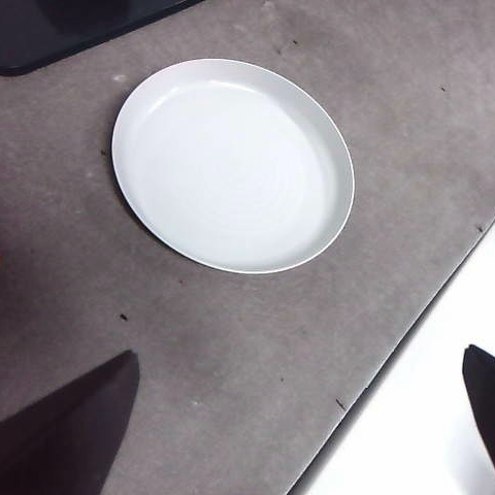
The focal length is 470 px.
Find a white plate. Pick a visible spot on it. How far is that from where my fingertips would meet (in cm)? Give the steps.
Where the fingertips would meet: at (306, 360), depth ≈ 12.3 cm
White plate: at (231, 164), depth ≈ 36.9 cm
Ahead = object depth - fingertip depth = 36.9 - 12.3 = 24.6 cm
Right of the fingertips ≈ -5.7 cm
Down from the fingertips ≈ -9.6 cm
Total distance = √(ahead² + right² + down²) = √(24.6² + (-5.7)² + (-9.6)²) = 27.0 cm
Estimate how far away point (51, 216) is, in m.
0.310
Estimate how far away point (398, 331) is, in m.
0.371
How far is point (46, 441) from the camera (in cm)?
8.5
